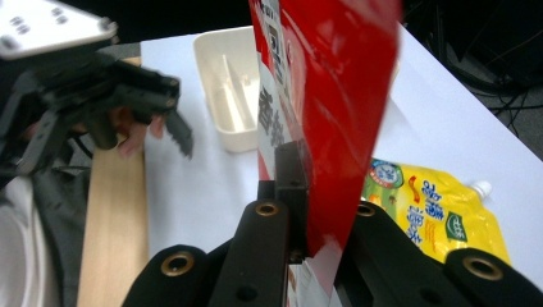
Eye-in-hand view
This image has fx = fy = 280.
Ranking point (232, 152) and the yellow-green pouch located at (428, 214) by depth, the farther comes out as point (232, 152).
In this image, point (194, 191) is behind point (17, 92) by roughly 12.6 centimetres.
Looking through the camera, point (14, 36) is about 16.5 centimetres away.
